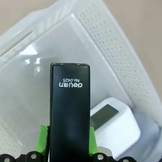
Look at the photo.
**Question:** How far away from the viewer does the basket near (x=114, y=37) sit? Answer in centimeters. Roughly is fine.
**Answer:** 21 cm

**Question:** How far away from the viewer does point (x=120, y=144) sit? Answer in centimeters. Roughly is fine.
**Answer:** 21 cm

**Question:** How far away from the viewer does the stapler near (x=69, y=123) sit? Answer in centimeters. Roughly is fine.
**Answer:** 11 cm

**Question:** How far away from the viewer does point (x=33, y=9) sit? Answer in centimeters. Roughly is fine.
**Answer:** 23 cm

**Question:** How far away from the viewer does point (x=140, y=149) sit? Answer in centimeters. Roughly is fine.
**Answer:** 23 cm

**Question:** How far away from the viewer does point (x=107, y=2) sit? Answer in centimeters. Roughly is fine.
**Answer:** 26 cm

**Question:** What's the depth of point (x=115, y=111) in this frame? Answer in centimeters. Roughly is fine.
**Answer:** 23 cm

